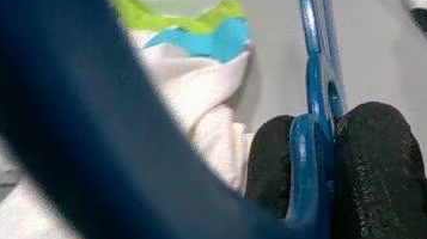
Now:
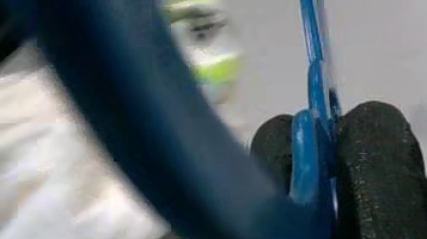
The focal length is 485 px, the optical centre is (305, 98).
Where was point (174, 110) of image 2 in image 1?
on the gripper
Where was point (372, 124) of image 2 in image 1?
on the gripper
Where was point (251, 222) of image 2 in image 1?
on the gripper
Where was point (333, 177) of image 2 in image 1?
on the gripper
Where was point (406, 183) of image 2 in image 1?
on the gripper
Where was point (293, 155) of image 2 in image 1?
on the gripper
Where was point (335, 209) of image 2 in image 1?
on the gripper
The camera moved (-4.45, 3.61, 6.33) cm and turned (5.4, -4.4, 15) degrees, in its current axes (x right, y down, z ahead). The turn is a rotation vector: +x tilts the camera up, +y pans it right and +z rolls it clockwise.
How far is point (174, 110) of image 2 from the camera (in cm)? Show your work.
In image 1: it moves with the camera, so can't triangulate
Depth by eye ≈ 5.0 cm
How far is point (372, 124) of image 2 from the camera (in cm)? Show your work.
In image 1: it moves with the camera, so can't triangulate
Depth by eye ≈ 7.9 cm
